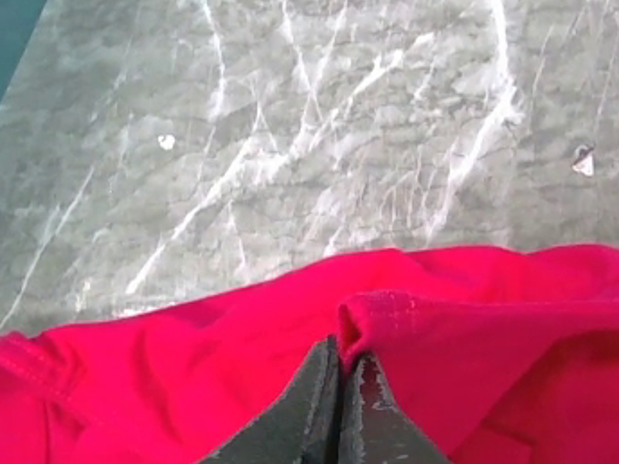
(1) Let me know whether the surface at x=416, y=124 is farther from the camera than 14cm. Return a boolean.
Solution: true
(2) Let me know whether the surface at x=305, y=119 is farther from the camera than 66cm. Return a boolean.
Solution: false
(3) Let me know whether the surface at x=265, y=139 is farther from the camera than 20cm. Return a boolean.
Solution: true
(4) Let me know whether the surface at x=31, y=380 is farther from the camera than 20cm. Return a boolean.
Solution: true
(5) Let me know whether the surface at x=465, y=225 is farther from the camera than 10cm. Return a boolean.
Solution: true
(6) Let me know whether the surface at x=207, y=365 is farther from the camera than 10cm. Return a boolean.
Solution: true
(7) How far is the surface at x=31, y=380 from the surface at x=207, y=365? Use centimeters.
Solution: 6.8cm
